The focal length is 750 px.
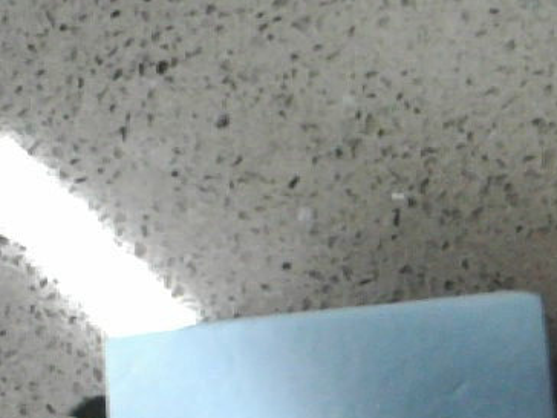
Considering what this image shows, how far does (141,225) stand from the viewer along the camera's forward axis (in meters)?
0.164

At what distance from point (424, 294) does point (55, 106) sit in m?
0.089

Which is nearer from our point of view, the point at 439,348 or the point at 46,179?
the point at 439,348

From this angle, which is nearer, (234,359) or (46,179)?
(234,359)

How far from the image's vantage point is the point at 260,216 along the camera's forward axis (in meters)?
0.163

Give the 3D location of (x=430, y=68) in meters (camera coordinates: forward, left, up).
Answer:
(0.165, -0.034, 0.031)

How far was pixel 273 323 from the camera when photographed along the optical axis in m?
0.097

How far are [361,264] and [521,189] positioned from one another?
0.038 metres

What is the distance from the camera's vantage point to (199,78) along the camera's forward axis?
0.168m

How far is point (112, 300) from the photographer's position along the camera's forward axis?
0.530 feet

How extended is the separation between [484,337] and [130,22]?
111 millimetres

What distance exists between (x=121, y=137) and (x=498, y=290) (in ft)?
0.286

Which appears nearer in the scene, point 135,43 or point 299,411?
point 299,411

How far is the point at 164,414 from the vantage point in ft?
0.315

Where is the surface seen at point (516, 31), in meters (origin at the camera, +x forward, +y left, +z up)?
(0.165, -0.053, 0.039)

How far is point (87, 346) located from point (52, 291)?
14mm

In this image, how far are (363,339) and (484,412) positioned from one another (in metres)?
0.018

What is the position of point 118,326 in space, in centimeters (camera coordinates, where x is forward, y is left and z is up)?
(16.1, 3.3, -2.5)

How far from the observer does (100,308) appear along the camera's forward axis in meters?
0.161

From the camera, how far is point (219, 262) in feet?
0.532

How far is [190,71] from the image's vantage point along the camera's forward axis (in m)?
0.168
